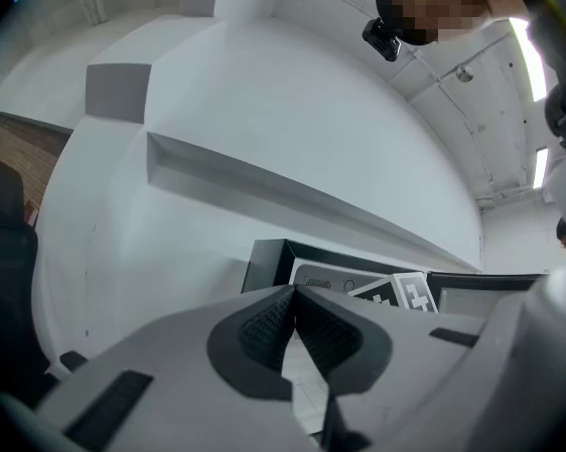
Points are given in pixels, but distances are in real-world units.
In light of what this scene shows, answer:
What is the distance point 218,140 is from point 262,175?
0.661 feet

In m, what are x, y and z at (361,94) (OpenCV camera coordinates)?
(0.543, -0.919, 0.762)

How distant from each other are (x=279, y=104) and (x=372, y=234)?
0.828m

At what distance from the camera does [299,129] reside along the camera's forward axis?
0.558 m

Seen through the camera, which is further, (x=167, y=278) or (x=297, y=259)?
(x=167, y=278)

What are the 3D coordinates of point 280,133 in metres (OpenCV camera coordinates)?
(-0.012, -0.360, 0.528)

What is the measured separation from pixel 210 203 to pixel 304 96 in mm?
677

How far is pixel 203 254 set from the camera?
1.764 ft

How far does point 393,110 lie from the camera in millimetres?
893

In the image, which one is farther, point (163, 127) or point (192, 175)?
point (192, 175)

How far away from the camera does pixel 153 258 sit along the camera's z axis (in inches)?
18.79

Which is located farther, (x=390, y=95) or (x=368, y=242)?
(x=390, y=95)

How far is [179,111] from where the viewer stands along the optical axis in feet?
1.351

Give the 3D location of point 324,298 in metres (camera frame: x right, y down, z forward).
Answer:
(0.026, 0.046, 0.090)

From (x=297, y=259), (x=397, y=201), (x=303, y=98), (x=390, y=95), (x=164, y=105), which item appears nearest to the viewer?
(x=297, y=259)

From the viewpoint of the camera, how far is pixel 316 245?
26.85 inches

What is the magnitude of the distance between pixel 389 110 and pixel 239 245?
1.463m

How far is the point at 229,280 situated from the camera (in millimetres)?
554

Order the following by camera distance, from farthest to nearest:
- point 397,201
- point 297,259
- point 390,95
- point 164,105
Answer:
point 390,95, point 397,201, point 164,105, point 297,259

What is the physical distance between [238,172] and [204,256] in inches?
13.57

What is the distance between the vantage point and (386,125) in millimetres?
798

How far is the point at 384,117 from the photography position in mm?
810

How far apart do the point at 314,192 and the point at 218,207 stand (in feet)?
1.263
